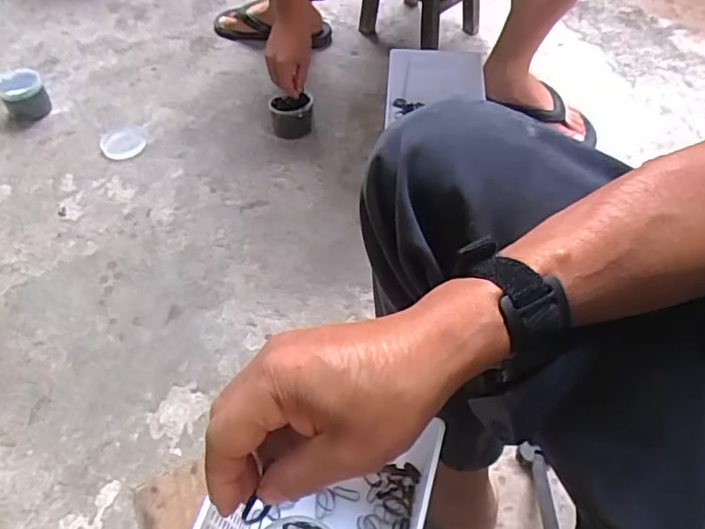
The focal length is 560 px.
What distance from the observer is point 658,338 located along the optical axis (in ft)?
1.06

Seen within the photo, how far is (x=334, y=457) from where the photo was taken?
0.843 ft

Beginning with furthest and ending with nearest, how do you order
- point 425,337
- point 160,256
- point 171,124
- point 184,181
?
point 171,124 > point 184,181 > point 160,256 > point 425,337

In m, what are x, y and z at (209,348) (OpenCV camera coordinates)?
(-0.205, 0.121, 0.801)

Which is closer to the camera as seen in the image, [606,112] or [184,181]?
[184,181]

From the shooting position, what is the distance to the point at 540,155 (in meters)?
0.36

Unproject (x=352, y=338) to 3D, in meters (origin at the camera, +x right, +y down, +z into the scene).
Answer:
(0.000, 0.036, 0.273)

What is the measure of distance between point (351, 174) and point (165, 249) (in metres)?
0.34

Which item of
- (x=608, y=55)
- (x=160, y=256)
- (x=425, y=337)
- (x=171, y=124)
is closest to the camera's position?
(x=425, y=337)

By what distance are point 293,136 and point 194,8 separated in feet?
1.75

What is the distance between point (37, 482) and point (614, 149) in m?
1.08

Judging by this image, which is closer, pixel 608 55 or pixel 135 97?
pixel 135 97

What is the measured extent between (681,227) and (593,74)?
1.04 metres

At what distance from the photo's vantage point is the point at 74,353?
805mm

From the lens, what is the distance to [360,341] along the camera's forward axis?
269 millimetres

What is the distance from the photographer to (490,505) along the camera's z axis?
581 mm

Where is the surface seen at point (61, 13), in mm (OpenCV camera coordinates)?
(-700, -602, 1340)

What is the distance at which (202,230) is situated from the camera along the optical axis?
93.2cm

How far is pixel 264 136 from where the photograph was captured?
1.08 meters

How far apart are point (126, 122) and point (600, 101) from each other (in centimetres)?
95.2

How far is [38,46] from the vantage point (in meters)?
1.28

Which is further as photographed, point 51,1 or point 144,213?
point 51,1

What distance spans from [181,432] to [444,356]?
0.57m
